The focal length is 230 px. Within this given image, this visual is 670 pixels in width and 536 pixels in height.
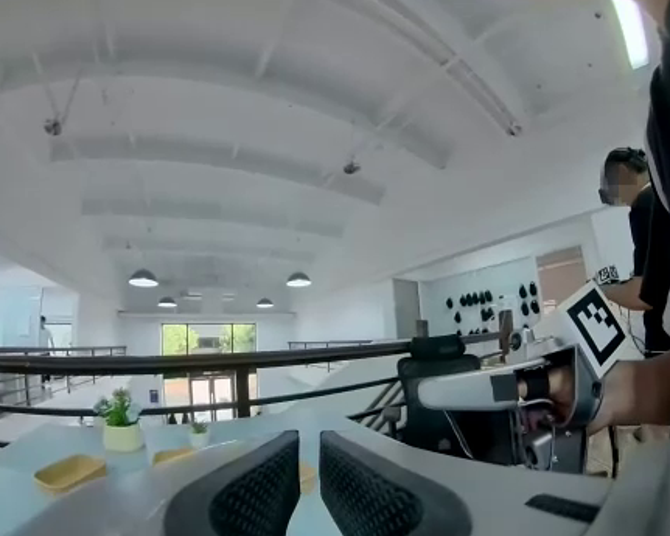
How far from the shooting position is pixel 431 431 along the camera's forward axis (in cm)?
110.8

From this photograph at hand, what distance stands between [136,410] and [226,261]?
600.4 centimetres

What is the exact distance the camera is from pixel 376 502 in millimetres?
54

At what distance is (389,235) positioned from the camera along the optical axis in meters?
4.55

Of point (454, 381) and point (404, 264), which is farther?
point (404, 264)

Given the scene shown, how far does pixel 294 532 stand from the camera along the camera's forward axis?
0.735 feet

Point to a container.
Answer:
(70, 473)

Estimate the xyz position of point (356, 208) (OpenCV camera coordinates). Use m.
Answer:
(0.455, -1.229, 4.952)

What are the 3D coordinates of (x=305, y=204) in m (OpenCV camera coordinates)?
(-0.565, -1.270, 4.661)

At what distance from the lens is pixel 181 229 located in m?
4.46

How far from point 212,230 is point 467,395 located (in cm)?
545.5

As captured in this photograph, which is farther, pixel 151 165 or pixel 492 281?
pixel 492 281

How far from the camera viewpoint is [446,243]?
3544 millimetres

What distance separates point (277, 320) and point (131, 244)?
422.6 cm

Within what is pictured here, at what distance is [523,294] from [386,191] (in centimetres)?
319.0

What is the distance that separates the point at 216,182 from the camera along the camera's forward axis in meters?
3.73

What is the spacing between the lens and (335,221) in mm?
5339

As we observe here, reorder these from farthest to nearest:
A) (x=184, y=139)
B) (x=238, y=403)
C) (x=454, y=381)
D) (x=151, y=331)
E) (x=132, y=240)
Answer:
(x=151, y=331) > (x=132, y=240) > (x=184, y=139) > (x=238, y=403) > (x=454, y=381)
